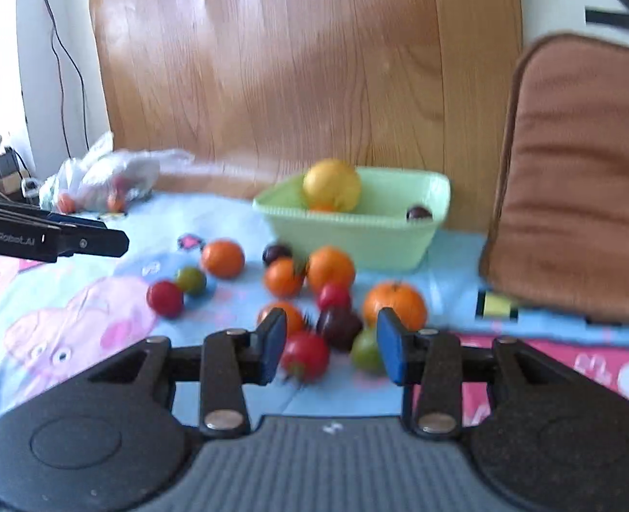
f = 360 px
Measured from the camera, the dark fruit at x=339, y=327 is 21.3 centimetres away.
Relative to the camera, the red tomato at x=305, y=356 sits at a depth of 19.0 centimetres.
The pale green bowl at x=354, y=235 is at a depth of 27.8 centimetres.
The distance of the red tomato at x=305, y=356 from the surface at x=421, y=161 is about 29.4 centimetres.
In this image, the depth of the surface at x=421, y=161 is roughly 39.7 centimetres.
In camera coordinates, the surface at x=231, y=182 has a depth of 52.3 centimetres.
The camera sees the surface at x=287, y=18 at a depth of 36.2 centimetres.
